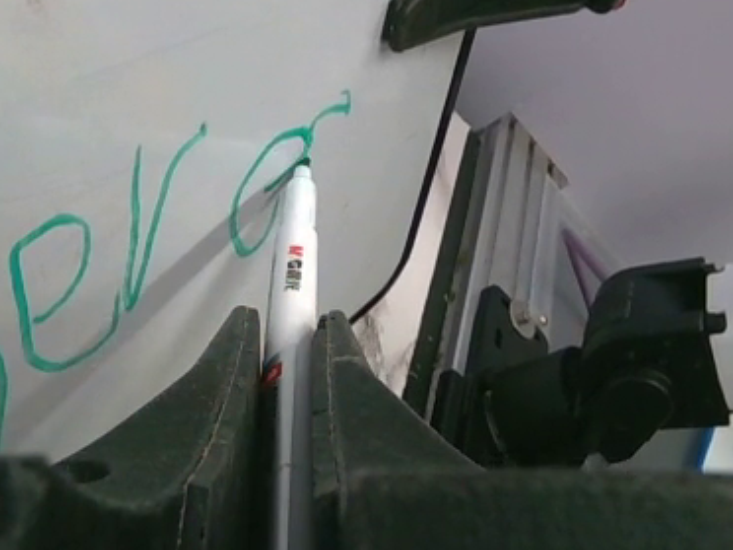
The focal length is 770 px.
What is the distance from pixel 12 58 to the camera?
0.116 meters

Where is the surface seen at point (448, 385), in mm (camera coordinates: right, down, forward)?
(49, 66, 476)

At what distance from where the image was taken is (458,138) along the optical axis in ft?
2.005

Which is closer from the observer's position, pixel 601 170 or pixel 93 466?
pixel 93 466

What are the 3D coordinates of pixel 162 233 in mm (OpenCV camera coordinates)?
(-47, -10, 174)

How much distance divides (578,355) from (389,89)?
0.914ft

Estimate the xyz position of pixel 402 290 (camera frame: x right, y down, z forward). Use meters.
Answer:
(0.022, 0.009, 0.480)

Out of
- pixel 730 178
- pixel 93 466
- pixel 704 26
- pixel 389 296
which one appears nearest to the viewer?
pixel 93 466

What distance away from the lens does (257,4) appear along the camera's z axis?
0.509 feet

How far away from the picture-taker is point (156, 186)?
163 mm

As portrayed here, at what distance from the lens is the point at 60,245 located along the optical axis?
14.9cm

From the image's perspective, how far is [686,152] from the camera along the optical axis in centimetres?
67.9

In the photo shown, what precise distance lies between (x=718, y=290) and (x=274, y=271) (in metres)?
0.309

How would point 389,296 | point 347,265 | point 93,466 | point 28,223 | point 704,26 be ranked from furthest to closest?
point 704,26 → point 389,296 → point 347,265 → point 28,223 → point 93,466

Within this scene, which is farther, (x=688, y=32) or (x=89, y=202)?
(x=688, y=32)

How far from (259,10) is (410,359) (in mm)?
324

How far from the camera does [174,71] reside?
0.482 feet

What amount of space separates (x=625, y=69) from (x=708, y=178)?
0.433 feet

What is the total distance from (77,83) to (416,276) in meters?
0.379

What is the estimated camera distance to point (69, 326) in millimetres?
166

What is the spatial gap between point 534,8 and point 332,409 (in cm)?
17.5

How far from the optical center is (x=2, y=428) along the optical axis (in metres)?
0.167

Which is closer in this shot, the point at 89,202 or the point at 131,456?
the point at 131,456
